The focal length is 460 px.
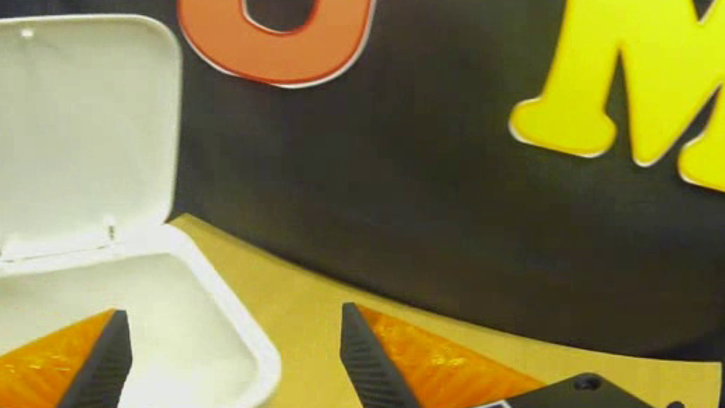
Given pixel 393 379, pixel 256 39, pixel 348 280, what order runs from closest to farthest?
pixel 393 379 → pixel 256 39 → pixel 348 280

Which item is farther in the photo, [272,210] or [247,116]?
[272,210]

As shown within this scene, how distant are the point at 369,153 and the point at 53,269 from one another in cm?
37.9

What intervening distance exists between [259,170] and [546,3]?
44.5cm

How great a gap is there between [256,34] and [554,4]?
1.212ft

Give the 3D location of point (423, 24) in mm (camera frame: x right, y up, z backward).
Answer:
(75, 213, -444)

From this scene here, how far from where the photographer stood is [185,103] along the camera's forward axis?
1.986 feet

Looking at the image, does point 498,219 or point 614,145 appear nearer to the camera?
point 614,145

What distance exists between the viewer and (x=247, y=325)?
26.5cm

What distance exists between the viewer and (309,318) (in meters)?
0.629

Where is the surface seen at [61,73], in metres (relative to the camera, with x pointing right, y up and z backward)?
(-0.179, 0.085, -0.211)

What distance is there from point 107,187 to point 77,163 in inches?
1.30

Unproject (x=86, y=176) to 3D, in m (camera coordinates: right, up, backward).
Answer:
(-0.189, 0.015, -0.265)

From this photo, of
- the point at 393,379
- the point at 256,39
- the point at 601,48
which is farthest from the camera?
the point at 256,39

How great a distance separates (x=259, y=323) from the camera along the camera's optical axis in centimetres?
59.5

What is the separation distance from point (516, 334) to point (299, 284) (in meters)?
0.350

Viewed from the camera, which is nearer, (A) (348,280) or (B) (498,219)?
(B) (498,219)

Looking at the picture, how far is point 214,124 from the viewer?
1.980ft

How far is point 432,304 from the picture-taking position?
636 mm

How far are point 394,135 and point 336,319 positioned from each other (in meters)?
0.313

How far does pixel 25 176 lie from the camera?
233 mm

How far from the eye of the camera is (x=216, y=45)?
1.787ft

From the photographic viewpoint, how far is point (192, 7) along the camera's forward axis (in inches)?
20.86
